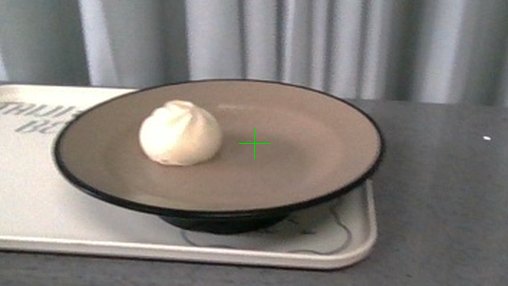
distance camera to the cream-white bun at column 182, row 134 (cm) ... 40.2
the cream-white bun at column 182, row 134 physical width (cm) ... 5.9
